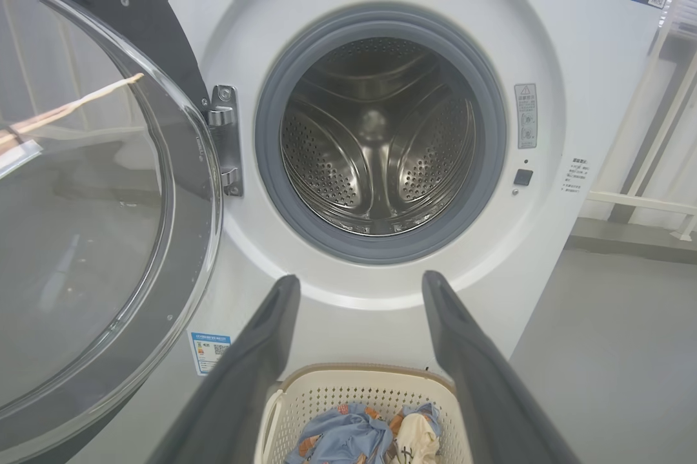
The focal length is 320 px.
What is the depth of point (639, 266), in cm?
132.6
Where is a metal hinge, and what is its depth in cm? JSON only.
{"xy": [222, 115], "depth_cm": 37.2}
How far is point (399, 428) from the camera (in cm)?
49.7
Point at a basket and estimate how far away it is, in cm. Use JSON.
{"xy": [325, 385], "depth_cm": 52.6}
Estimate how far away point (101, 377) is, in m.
0.23
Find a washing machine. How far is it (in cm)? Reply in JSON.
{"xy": [365, 149], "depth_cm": 75.1}
